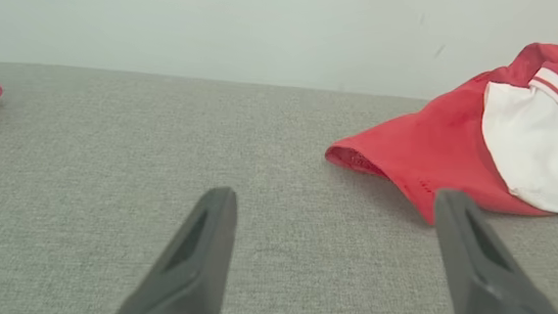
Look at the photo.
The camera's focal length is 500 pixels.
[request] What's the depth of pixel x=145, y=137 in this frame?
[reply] I'd estimate 34.6 centimetres.
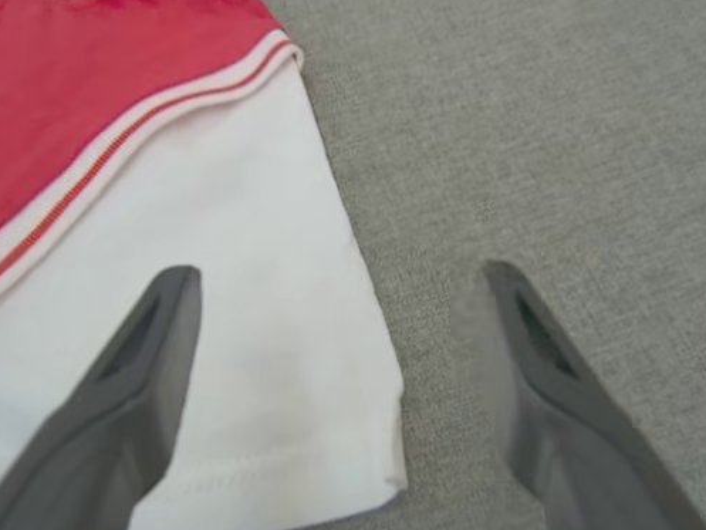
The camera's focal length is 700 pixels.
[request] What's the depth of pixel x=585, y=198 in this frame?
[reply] I'd estimate 17.8 centimetres.
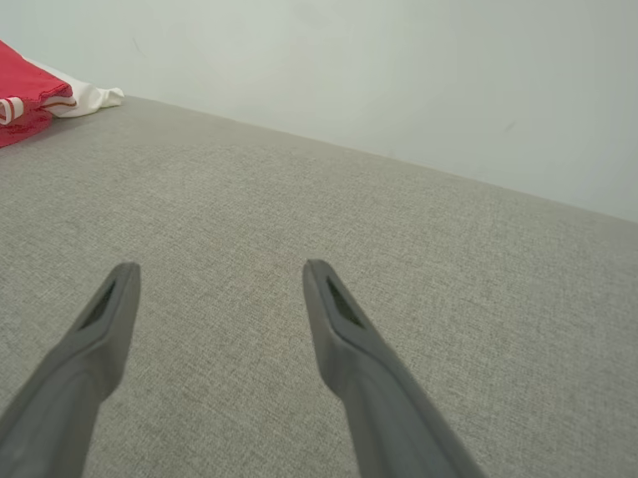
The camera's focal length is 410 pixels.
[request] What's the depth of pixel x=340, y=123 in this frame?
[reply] I'd estimate 59.4 centimetres.
